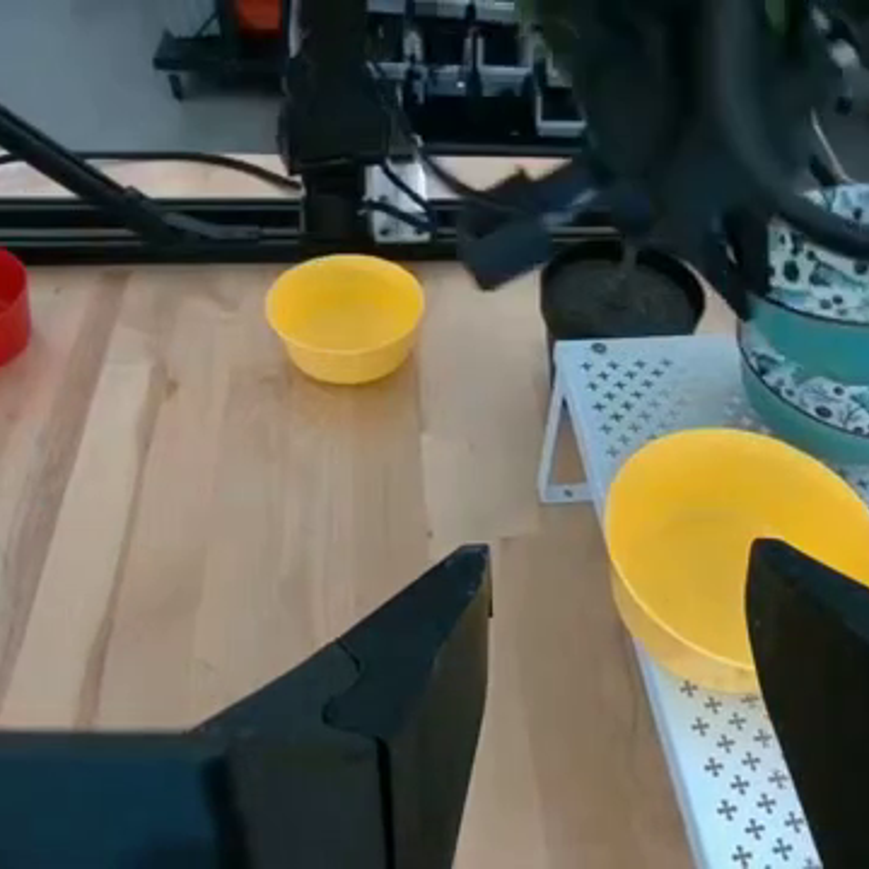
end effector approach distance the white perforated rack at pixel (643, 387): 32.7 centimeters.
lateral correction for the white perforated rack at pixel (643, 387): Right.
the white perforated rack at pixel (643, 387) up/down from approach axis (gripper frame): 7.1 centimeters down.
